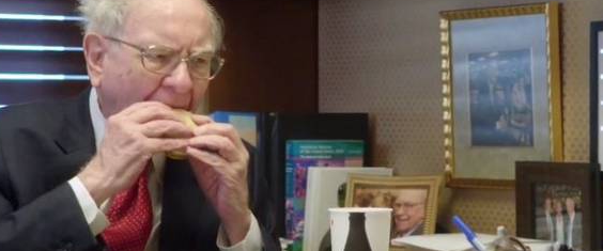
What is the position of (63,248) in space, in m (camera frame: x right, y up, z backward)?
(-0.35, -0.18, -2.31)

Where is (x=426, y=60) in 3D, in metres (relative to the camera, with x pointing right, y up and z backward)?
(0.29, 0.15, -3.67)

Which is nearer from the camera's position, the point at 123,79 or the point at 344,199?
the point at 123,79

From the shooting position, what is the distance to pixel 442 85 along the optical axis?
3.61 metres

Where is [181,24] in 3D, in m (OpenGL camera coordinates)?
(-0.19, 0.16, -2.55)

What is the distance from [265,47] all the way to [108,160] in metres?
1.59

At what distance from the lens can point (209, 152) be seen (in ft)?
8.11

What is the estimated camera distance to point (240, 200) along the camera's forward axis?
250 cm

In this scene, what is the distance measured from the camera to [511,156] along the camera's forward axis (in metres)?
3.39

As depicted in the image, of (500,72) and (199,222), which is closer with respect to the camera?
(199,222)

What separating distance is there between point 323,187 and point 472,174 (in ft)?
1.12

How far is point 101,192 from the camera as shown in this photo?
2394 millimetres

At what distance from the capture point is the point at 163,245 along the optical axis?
2566 millimetres

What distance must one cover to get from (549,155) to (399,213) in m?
0.39

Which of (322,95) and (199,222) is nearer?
(199,222)

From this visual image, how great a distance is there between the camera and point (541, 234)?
126 inches

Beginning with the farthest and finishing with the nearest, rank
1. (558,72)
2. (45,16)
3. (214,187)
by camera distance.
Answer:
(45,16) > (558,72) > (214,187)

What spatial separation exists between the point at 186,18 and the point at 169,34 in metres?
0.04

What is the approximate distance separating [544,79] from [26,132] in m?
1.21

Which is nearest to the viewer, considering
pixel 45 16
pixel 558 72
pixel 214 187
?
pixel 214 187

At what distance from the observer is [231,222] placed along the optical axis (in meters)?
2.52

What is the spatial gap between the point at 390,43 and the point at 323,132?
10.9 inches

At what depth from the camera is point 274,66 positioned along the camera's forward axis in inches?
156
